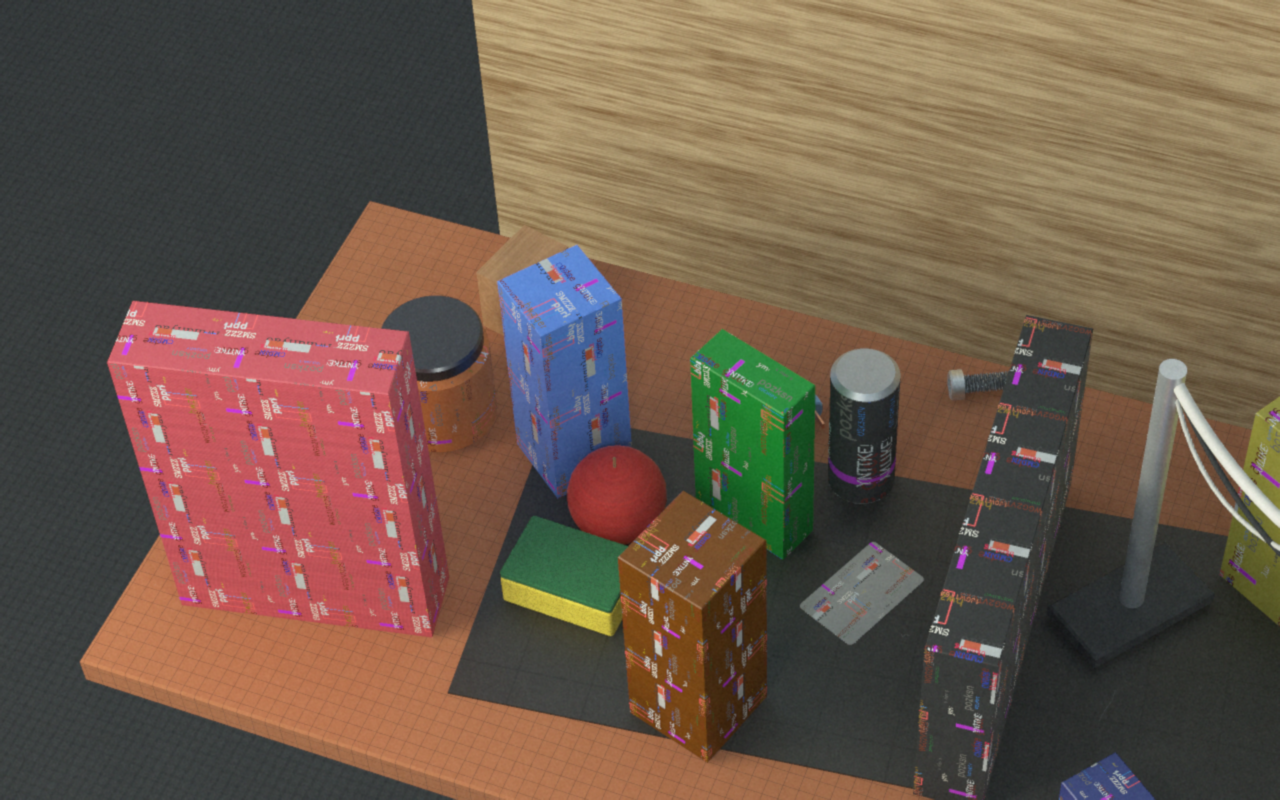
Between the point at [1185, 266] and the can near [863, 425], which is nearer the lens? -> The can near [863, 425]
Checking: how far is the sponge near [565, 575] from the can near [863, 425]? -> 0.25 m
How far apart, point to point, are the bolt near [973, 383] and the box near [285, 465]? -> 0.59 m
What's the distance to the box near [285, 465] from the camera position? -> 1.82 m
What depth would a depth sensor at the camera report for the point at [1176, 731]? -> 1.88 m
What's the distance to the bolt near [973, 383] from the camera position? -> 2.08 m
